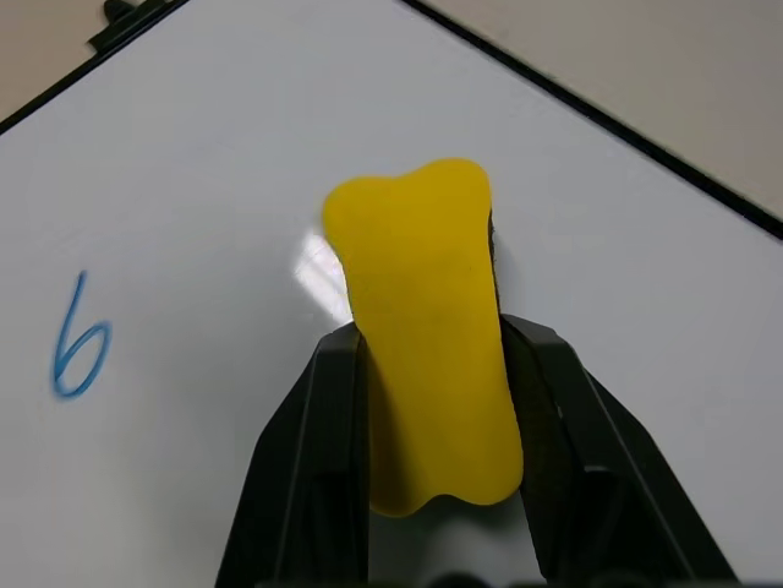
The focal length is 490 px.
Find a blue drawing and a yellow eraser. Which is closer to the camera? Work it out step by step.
Blue drawing: at (64, 355), depth ≈ 12.7 cm
Yellow eraser: at (409, 235), depth ≈ 9.5 cm
Compare the depths: 9.5 < 12.7
Answer: yellow eraser
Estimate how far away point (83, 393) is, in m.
0.12
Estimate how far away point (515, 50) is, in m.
0.14
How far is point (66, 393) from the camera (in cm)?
12.3
